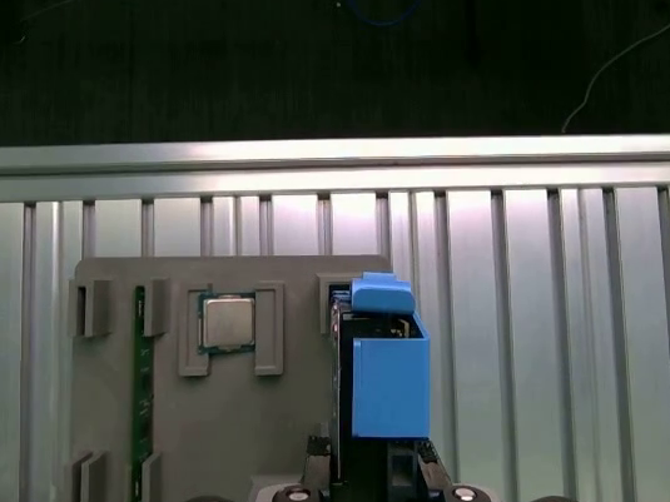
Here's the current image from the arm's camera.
how far away is the surface at (x=175, y=407) from the green memory stick at (x=139, y=372)
Use cm. A rough figure will do.
Answer:
3
Is the separation between the processor chip at (x=229, y=322) and the camera under 16 centimetres?
Answer:
no
closest to cam between the blue carrier bracket at (x=387, y=372) and the surface at (x=36, y=253)?
Answer:
blue carrier bracket at (x=387, y=372)
Determine whether the green memory stick at (x=139, y=372) is positioned at a distance of less than 20 centimetres from the camera.
Answer:
no
What is the direct line distance between the processor chip at (x=229, y=322) and the blue carrier bracket at (x=387, y=372)? Use cm. A rough figure will do.
Answer:
20
Is it the case that the surface at (x=97, y=328) lies farther from the camera than the surface at (x=386, y=119)?
Answer:
no
What distance is the surface at (x=175, y=407) from the camera at? Use cm. A rough figure will do.
Answer:
32
depth from camera for the surface at (x=127, y=55)
Use cm. A rough figure will do.
Answer:
113
